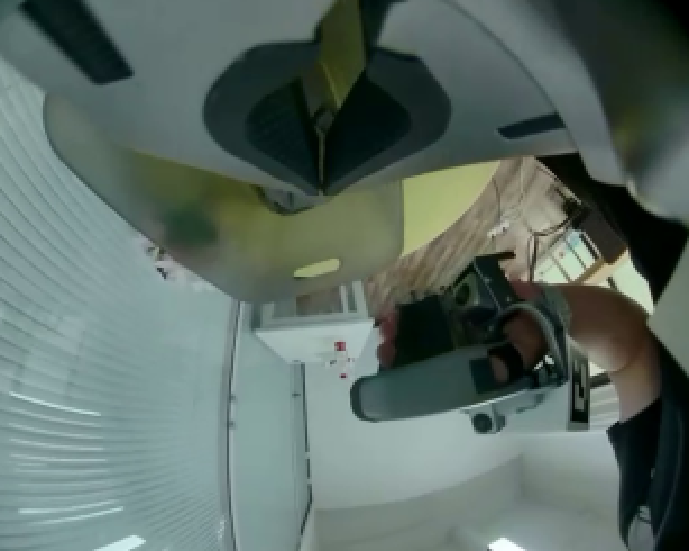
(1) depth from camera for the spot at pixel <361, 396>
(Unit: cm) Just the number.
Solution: 9.6
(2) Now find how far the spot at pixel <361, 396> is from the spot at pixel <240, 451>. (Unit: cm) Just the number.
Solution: 87.0
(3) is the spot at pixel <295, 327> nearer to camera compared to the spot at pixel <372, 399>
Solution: no
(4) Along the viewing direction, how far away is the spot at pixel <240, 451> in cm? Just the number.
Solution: 54.2
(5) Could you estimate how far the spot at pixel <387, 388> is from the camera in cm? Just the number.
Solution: 9.4
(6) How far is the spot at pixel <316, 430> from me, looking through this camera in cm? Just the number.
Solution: 206.8
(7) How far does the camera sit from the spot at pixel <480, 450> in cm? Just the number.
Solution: 193.6
